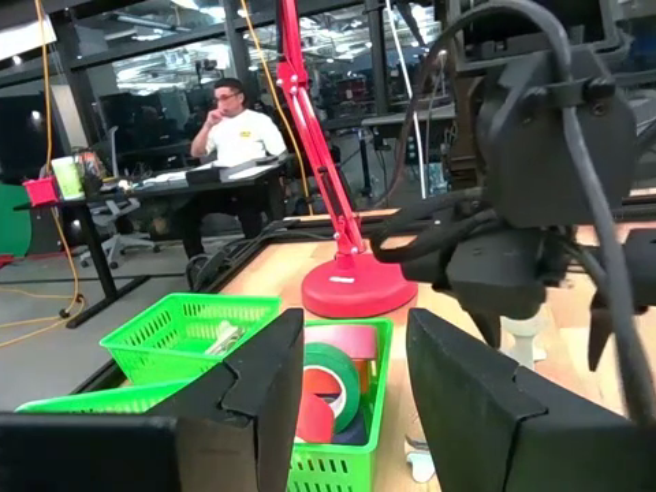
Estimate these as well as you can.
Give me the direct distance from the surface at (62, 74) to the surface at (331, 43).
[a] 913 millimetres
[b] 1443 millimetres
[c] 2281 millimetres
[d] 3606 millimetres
[c]

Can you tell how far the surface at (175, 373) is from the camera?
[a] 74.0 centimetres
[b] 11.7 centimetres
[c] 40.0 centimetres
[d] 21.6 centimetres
[c]

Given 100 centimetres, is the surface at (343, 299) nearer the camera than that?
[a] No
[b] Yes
[b]

